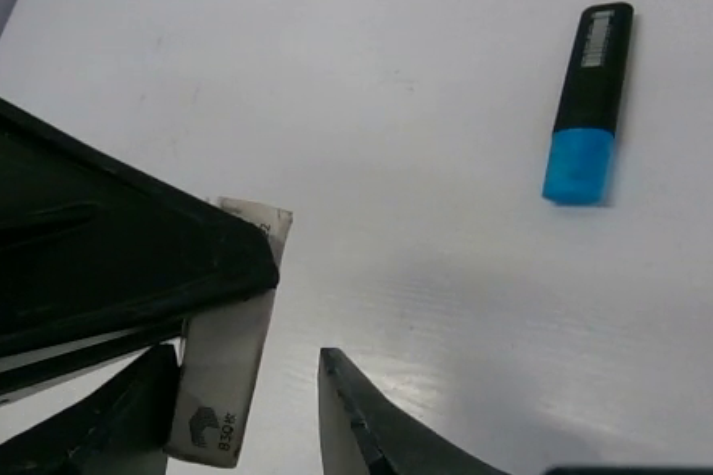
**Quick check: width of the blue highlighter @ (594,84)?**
2.6cm

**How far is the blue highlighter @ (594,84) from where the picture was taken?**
29.8cm

